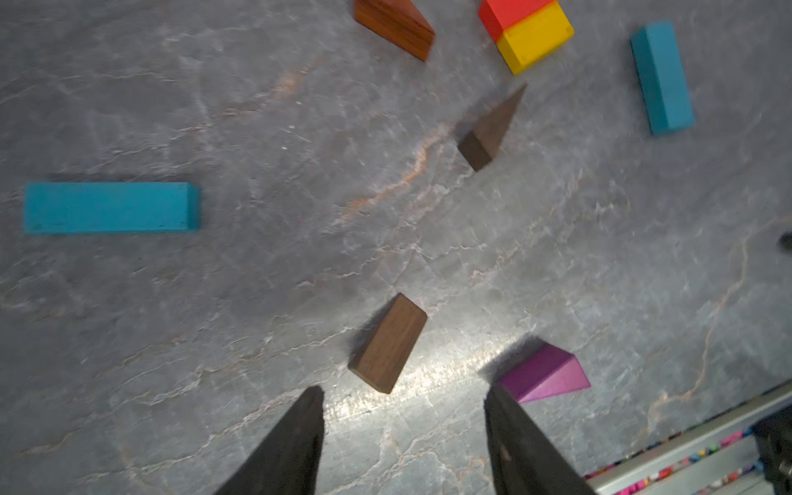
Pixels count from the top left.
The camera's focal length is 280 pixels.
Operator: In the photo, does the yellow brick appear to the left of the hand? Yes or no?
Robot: No
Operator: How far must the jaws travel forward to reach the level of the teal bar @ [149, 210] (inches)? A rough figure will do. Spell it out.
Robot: Four inches
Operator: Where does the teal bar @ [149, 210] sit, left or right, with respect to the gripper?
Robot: Left
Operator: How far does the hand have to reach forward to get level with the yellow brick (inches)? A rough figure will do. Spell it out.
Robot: Eight inches
